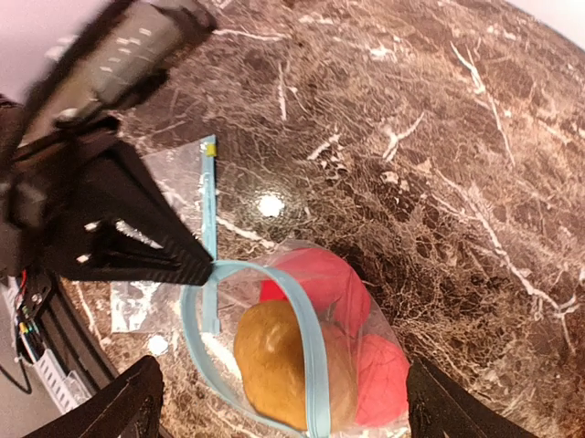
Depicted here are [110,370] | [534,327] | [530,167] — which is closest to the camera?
[534,327]

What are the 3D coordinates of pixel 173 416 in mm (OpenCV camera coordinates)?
(-108, 192, 251)

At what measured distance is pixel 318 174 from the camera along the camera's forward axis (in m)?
0.288

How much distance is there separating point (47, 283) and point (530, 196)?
556mm

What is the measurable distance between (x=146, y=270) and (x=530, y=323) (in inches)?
11.86

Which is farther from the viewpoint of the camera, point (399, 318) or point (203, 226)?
point (203, 226)

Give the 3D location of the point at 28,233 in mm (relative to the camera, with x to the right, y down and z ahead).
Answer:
(-103, 5, 97)

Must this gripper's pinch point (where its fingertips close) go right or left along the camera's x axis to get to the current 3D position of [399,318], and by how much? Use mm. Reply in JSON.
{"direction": "right", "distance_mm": 95}

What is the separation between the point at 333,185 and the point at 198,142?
155mm

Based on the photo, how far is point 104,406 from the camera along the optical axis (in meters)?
0.060

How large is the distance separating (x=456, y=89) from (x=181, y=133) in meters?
0.311

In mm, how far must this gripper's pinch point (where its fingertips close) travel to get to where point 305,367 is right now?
43

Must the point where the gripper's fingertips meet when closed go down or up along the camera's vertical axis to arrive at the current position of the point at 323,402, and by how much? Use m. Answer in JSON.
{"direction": "down", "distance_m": 0.033}

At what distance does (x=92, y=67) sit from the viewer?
0.088m

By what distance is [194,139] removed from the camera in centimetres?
33.2

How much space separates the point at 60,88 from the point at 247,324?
0.447ft

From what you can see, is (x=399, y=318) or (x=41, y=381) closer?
(x=399, y=318)

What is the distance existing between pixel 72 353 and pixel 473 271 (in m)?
0.435

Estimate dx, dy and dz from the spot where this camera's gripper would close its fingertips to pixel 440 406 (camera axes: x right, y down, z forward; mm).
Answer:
(43, 0, -25)

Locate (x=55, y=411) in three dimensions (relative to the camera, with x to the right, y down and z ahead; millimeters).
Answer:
(-293, 247, 274)

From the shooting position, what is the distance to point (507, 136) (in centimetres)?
25.7

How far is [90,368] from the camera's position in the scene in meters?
0.282

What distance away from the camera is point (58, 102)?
0.092 m

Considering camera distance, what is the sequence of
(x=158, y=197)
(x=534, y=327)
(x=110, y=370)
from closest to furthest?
(x=158, y=197) → (x=534, y=327) → (x=110, y=370)

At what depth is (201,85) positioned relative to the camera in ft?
1.166

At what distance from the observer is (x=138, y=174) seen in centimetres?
13.7

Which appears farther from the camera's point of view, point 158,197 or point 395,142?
point 395,142
